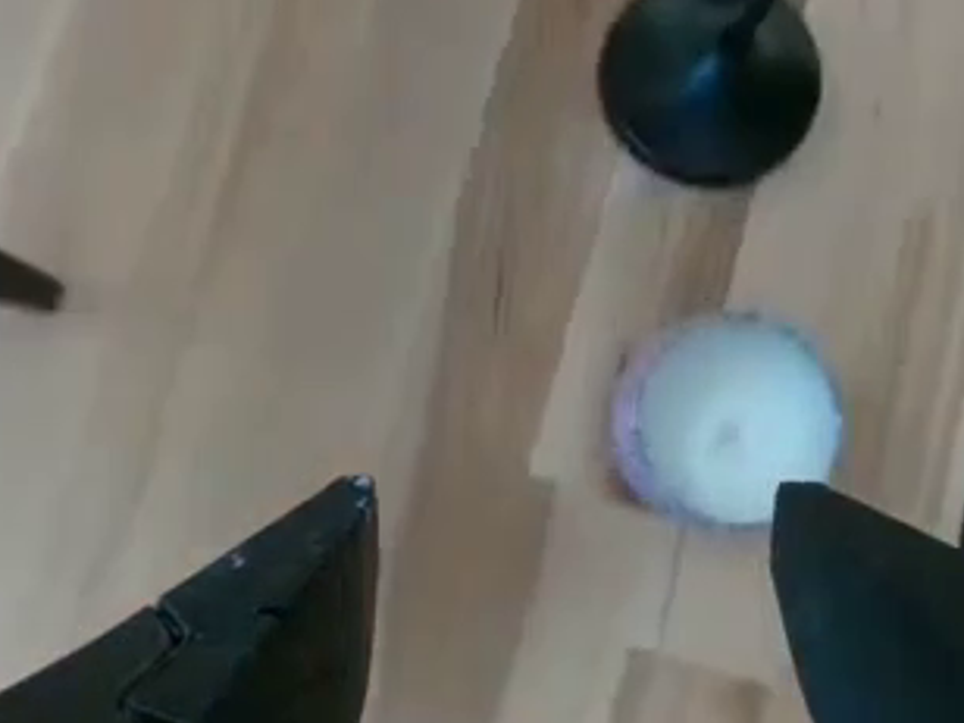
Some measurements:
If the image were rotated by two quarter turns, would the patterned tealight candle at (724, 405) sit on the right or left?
Left
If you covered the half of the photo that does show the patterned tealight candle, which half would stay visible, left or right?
Left
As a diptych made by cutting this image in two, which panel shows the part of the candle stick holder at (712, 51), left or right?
Right
